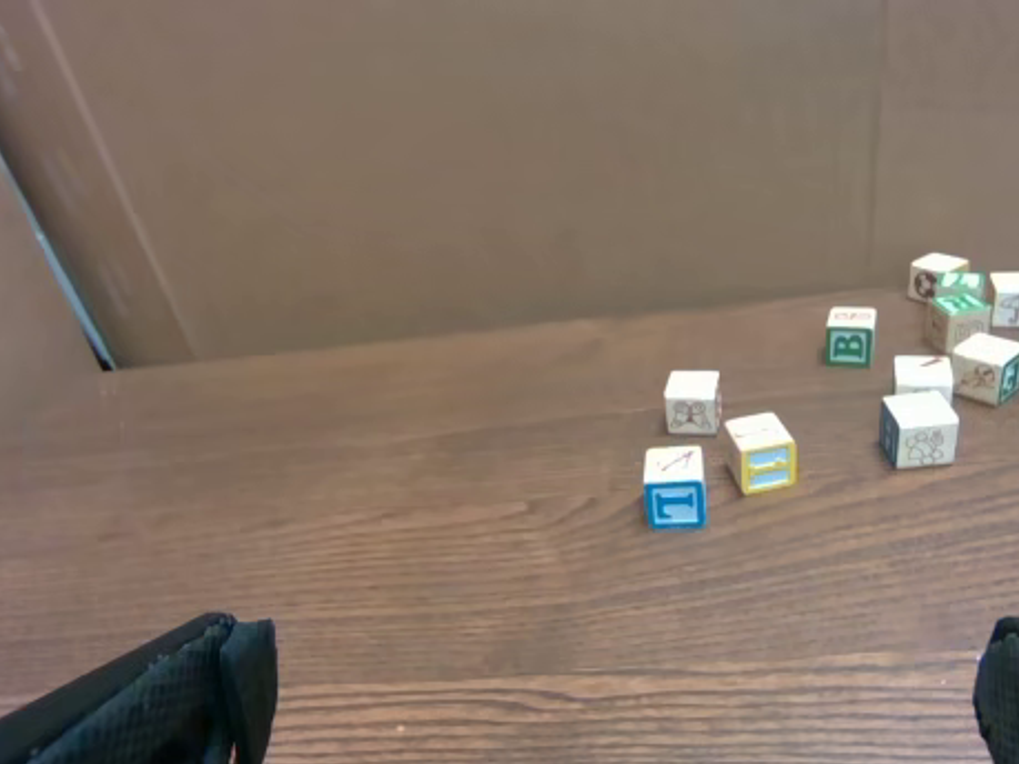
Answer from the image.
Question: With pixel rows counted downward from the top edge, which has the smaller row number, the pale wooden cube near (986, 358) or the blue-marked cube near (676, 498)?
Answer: The pale wooden cube.

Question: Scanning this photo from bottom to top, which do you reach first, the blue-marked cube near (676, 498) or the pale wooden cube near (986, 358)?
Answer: The blue-marked cube.

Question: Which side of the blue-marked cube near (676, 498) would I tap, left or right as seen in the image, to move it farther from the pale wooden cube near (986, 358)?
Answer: Right.

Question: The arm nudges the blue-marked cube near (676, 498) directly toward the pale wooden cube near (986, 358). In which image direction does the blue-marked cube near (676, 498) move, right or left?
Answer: Right.

